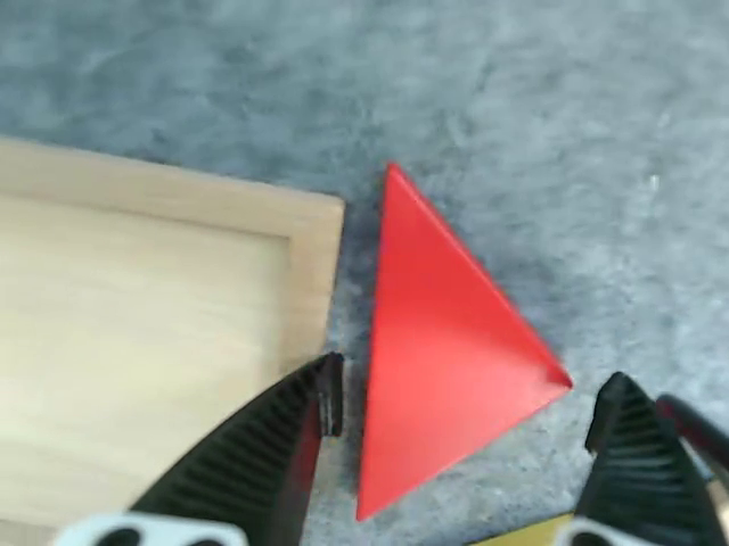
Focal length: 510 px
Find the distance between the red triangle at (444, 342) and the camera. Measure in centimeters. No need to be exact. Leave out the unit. 11
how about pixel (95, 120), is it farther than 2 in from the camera yes
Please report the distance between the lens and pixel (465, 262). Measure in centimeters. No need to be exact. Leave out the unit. 11
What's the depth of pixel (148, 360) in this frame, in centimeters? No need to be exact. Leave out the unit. 13
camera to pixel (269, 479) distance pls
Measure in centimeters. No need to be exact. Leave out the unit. 8
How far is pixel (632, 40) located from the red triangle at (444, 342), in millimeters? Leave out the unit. 74
